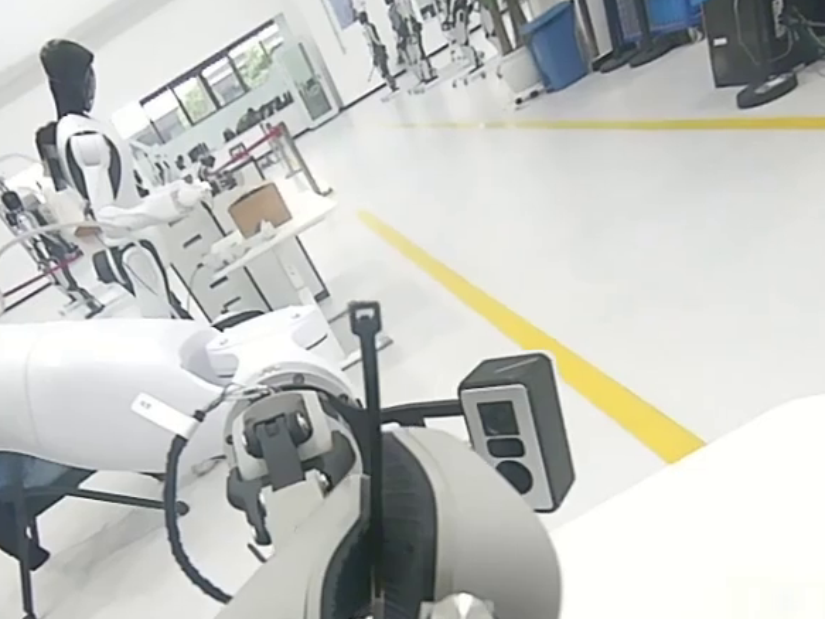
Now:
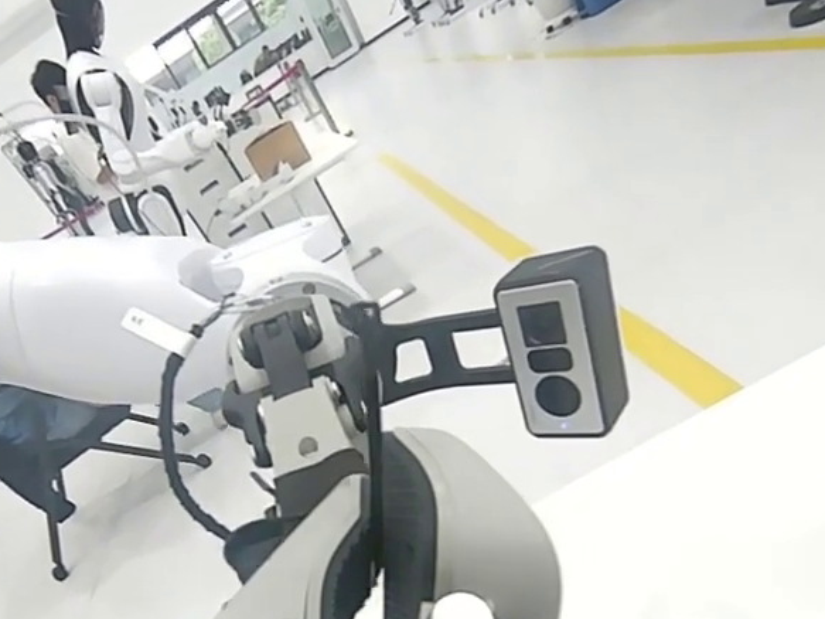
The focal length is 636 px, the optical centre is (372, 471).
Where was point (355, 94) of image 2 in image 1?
[335, 153]
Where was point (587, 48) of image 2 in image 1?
[553, 120]
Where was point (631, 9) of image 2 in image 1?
[593, 85]
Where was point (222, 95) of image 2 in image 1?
[206, 152]
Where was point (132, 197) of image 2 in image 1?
[116, 250]
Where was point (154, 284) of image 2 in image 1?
[159, 368]
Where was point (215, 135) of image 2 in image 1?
[200, 194]
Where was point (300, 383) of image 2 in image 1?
[295, 475]
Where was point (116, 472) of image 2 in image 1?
[92, 519]
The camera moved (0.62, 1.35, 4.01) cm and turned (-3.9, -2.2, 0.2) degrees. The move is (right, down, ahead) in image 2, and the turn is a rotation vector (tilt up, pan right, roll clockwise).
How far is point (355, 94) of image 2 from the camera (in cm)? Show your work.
Match in image 1: (335, 153)
Lens distortion: small
With the camera's turn undone = (335, 153) rotated by (3.9, 2.2, -0.2) degrees = (357, 98)
Disparity in y = 98 − 94 = 4 px, too small to triangulate
Depth by eye ≈ 553.9 cm
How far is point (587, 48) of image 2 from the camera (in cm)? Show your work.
Match in image 1: (553, 120)
Lens distortion: small
With the camera's turn undone = (553, 120) rotated by (3.9, 2.2, -0.2) degrees = (587, 56)
Disparity in y = 56 − 48 = 8 px, too small to triangulate
Depth by eye ≈ 401.4 cm
